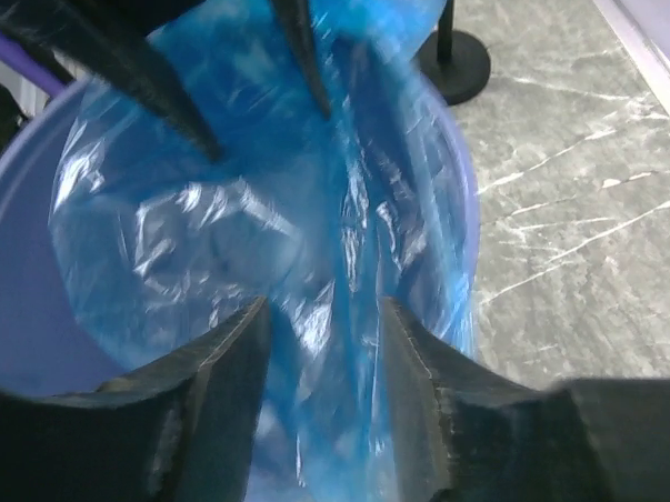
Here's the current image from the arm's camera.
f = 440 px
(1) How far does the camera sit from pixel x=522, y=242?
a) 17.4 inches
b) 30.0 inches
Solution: a
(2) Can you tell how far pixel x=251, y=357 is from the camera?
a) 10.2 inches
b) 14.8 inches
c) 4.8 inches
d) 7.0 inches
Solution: c
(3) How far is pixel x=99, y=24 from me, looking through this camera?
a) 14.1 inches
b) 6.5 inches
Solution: b
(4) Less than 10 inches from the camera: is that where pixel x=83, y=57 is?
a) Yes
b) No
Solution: a
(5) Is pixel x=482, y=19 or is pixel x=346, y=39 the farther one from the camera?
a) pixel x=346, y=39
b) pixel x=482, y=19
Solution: b
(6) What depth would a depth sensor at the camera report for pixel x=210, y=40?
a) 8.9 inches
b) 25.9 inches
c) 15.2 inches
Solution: a
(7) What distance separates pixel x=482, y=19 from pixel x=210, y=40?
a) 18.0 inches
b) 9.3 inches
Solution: a
